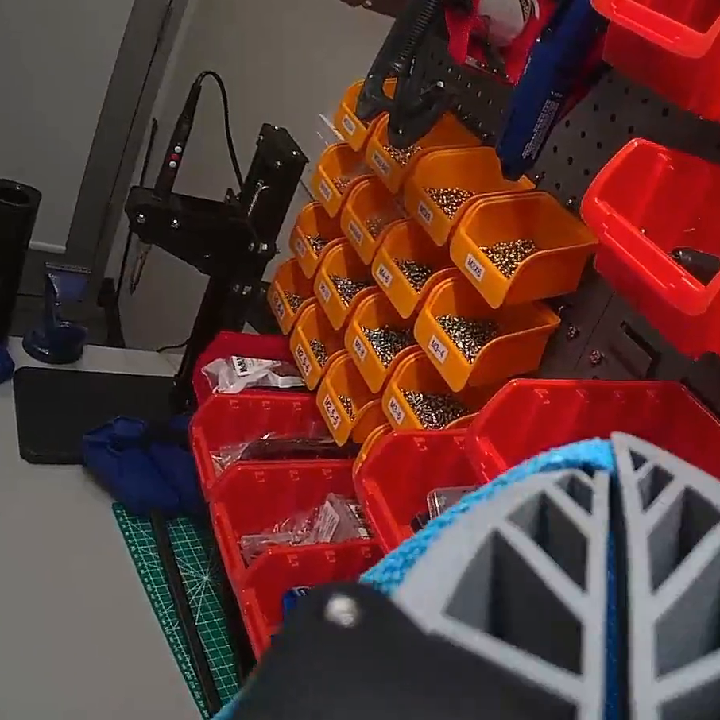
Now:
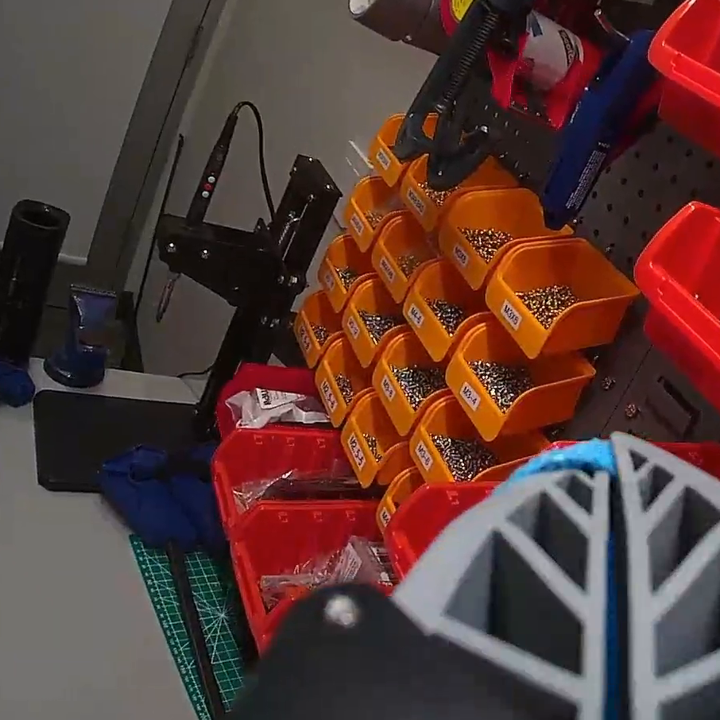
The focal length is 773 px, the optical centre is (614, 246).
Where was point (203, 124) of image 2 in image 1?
[171, 102]
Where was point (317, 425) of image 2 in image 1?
[293, 389]
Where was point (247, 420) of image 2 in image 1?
[224, 386]
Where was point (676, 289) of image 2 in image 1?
[621, 223]
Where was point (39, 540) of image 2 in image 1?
[23, 512]
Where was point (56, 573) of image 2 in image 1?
[41, 542]
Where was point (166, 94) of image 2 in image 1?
[136, 77]
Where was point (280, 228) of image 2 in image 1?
[249, 197]
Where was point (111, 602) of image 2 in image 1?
[96, 568]
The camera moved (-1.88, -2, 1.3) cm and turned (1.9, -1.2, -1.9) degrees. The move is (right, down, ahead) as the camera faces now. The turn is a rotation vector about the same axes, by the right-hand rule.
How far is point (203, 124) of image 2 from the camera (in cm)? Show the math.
Match in image 1: (171, 102)
Lens distortion: too large to triangulate
Depth ≈ 204.8 cm
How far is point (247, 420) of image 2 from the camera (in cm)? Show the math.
Match in image 1: (224, 386)
Lens distortion: too large to triangulate
Depth ≈ 74.6 cm
